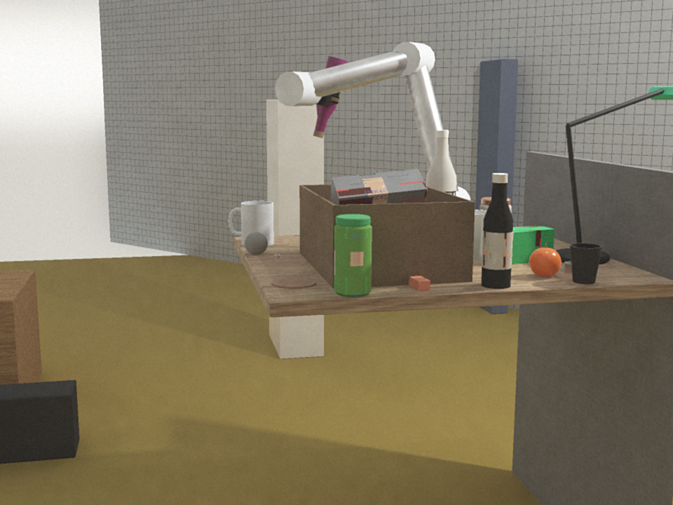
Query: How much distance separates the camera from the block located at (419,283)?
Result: Close to 1.65 metres.
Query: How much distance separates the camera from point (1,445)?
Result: Close to 2.67 metres.
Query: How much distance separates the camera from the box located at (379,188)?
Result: Close to 1.79 metres.
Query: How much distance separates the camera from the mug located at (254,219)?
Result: Close to 2.14 metres.
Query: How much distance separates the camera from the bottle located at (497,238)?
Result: Close to 1.66 metres.
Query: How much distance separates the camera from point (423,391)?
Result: Close to 3.36 metres.
